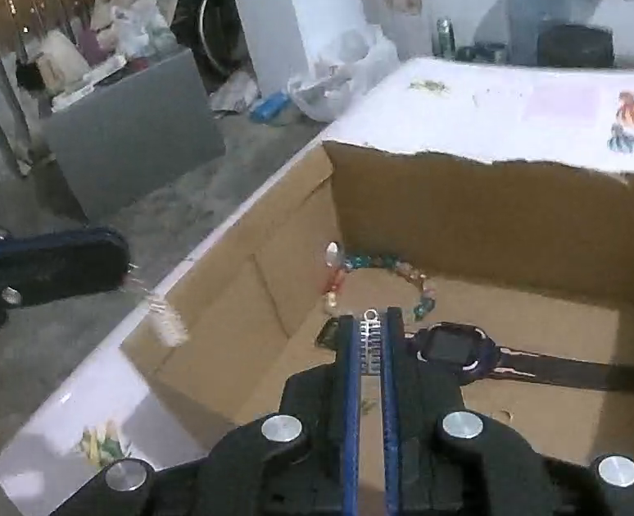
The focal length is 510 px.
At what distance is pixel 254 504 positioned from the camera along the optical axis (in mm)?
72

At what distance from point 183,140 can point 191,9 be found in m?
0.704

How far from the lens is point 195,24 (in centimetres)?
194.6

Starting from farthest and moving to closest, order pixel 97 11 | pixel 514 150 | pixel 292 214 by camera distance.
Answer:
pixel 97 11 → pixel 514 150 → pixel 292 214

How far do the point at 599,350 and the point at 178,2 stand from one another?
6.720ft

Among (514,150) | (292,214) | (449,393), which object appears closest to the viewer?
(449,393)

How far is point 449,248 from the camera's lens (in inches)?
14.74

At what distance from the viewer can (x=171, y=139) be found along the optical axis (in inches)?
63.25

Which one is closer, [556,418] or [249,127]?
[556,418]

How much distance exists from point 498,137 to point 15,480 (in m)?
0.598

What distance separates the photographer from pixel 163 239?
4.685 ft

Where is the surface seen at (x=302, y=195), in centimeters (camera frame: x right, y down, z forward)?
(-1.1, -4.7, 38.0)

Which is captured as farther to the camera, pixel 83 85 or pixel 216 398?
pixel 83 85

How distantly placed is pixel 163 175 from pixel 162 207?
0.507ft

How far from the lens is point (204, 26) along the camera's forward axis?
77.57 inches

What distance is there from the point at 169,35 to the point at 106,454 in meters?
1.499

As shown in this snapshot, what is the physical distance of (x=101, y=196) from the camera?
5.155ft

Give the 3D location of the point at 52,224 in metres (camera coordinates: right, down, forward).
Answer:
(-0.983, -0.102, 1.689)

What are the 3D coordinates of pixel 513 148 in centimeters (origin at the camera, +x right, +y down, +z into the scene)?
(21.5, -11.9, 51.5)

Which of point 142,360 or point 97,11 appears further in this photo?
point 97,11

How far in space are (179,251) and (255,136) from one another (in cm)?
61.3

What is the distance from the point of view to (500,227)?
13.21 inches

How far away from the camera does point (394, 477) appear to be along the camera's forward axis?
7.7cm
